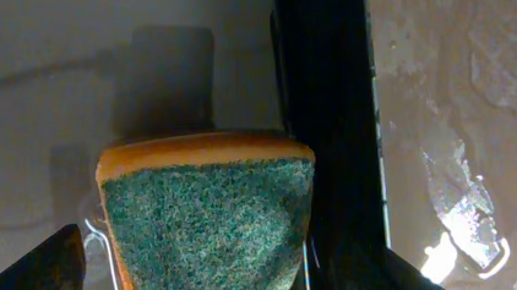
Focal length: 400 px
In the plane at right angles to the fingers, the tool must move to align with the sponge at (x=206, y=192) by 0.0 inches to the left and 0.7 inches up.
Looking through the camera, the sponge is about 3.4 inches away.
